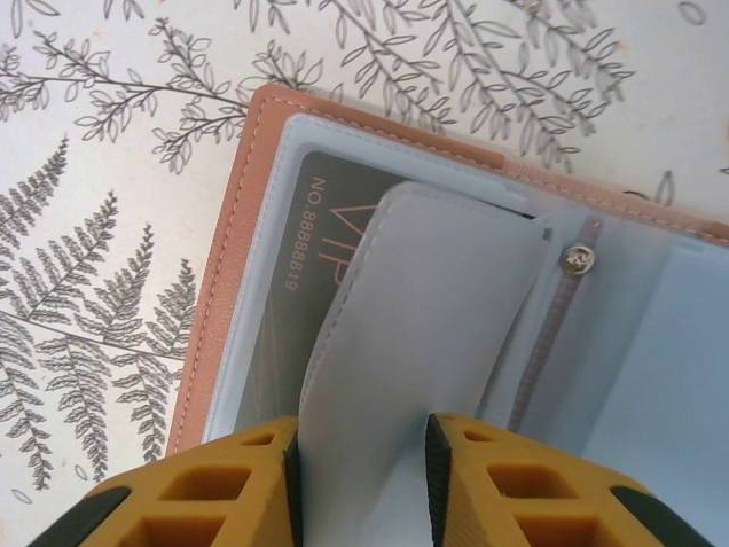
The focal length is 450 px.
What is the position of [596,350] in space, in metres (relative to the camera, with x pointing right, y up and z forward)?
(0.052, -0.017, 0.100)

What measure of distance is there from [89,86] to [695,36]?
0.14 meters

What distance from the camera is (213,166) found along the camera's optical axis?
11.1cm

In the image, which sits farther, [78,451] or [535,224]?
[78,451]

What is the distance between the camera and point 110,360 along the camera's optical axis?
0.12 meters

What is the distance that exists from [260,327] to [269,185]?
3.3 cm

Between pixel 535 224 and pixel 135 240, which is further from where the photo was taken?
pixel 135 240

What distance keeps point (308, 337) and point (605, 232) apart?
0.228ft

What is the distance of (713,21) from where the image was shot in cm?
9.1

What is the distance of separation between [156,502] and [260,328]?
51 millimetres

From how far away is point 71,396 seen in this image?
12.8 cm

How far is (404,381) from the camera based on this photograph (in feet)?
0.30

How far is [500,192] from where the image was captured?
0.307 feet

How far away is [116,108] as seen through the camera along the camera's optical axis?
112 mm

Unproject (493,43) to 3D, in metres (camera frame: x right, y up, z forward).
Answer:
(0.028, 0.050, 0.097)

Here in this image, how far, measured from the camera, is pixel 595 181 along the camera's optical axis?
99 mm
